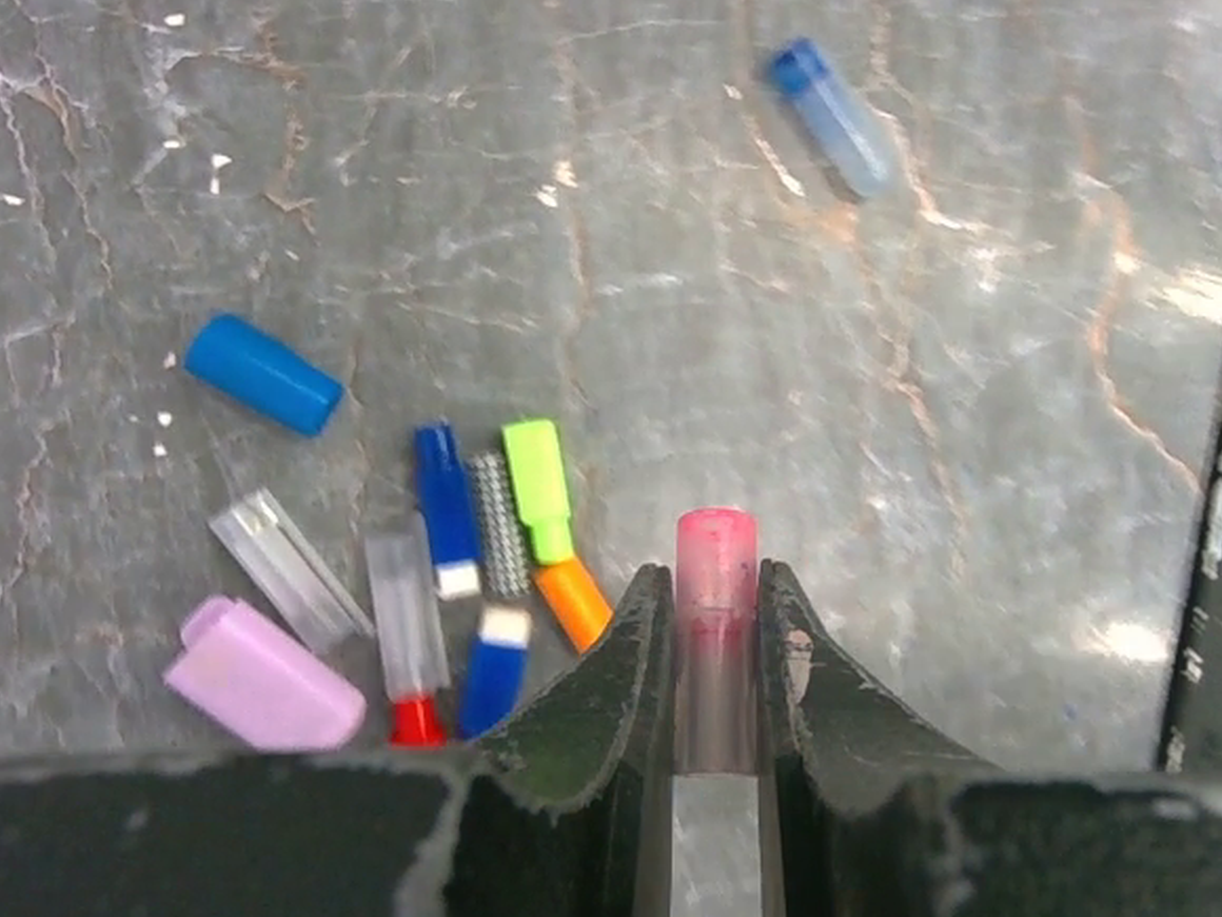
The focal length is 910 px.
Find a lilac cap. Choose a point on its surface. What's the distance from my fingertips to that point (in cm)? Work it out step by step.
Where the fingertips would meet: pixel (718, 585), depth ≈ 14.9 cm
Lilac cap: pixel (247, 673), depth ≈ 20.3 cm
Forward = object depth − fingertip depth = 20.3 − 14.9 = 5.4 cm
Right of the fingertips ≈ -10.6 cm
Down from the fingertips ≈ 2.7 cm
Total distance = √(forward² + right² + down²) = √(5.4² + (-10.6)² + 2.7²) = 12.2 cm
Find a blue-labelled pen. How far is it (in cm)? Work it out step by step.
Location: (843, 125)
Edges: (784, 47), (887, 186)
Span in the image = √((887 − 784)² + (186 − 47)²) = 173 px
Actual span ≈ 4.4 cm
Distance from the camera = focal length × actual span / span in the image = 910 × 4.4 / 173 = 23.1 cm
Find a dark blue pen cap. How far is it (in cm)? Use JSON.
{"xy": [793, 68], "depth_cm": 23.3}
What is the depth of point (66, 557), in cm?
20.7
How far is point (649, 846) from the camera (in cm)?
8.4
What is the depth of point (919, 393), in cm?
25.7
